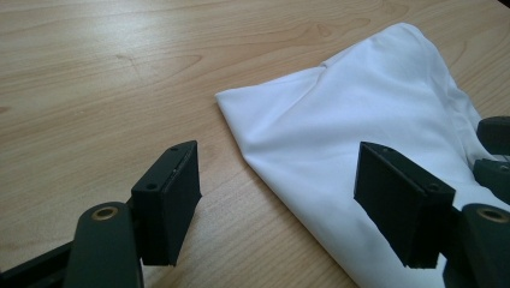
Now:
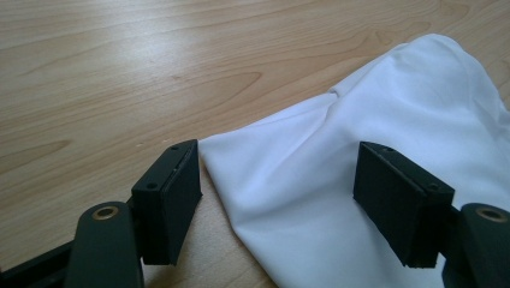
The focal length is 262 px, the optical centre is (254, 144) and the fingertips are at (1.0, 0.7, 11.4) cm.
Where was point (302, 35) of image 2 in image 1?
[246, 24]
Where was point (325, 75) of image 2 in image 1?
[262, 60]
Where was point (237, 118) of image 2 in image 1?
[173, 94]
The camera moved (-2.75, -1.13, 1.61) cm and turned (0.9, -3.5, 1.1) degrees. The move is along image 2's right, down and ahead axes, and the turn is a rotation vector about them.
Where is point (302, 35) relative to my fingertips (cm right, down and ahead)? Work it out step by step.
In image 1: (246, 24)
Lens distortion: small
Without the rotation = (246, 24) rotated by (-0.9, 3.5, -1.1) degrees = (260, 29)
Disparity in x = 260 − 302 = -42 px
Pixels from centre = 260 − 254 = 6 px
Depth = (focal length × move right − pixels from centre × move ahead) ÷ disparity = (262 × (-2.75) − 6 × 1.61) ÷ (-42) = (-720.5 − 9.66) ÷ (-42) = -730.16 ÷ (-42) = 17.4 cm
Right of the camera = (x − centre x) × depth ÷ focal length = (302 − 254) × 17.4 ÷ 262 = 3.2 cm
Down from the camera = (y − centre y) × depth ÷ focal length = (35 − 144) × 17.4 ÷ 262 = -7.2 cm
Offset = (right, down, depth) − fingertips = (3.2, -7.2, 17.4) − (1.0, 0.7, 11.4) = (2.2, -7.9, 6.0) cm
Between the fingers? no
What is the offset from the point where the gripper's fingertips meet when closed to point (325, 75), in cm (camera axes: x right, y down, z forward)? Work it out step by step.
In image 1: (262, 60)
Lens distortion: small
Without the rotation = (262, 60) rotated by (-0.9, 3.5, -1.1) degrees = (276, 64)
Disparity in x = 276 − 325 = -49 px
Pixels from centre = 276 − 254 = 22 px
Depth = (focal length × move right − pixels from centre × move ahead) ÷ disparity = (262 × (-2.75) − 22 × 1.61) ÷ (-49) = (-720.5 − 35.42) ÷ (-49) = -755.92 ÷ (-49) = 15.4 cm
Right of the camera = (x − centre x) × depth ÷ focal length = (325 − 254) × 15.4 ÷ 262 = 4.2 cm
Down from the camera = (y − centre y) × depth ÷ focal length = (75 − 144) × 15.4 ÷ 262 = -4.1 cm
Offset = (right, down, depth) − fingertips = (4.2, -4.1, 15.4) − (1.0, 0.7, 11.4) = (3.2, -4.8, 4.0) cm
Between the fingers? no
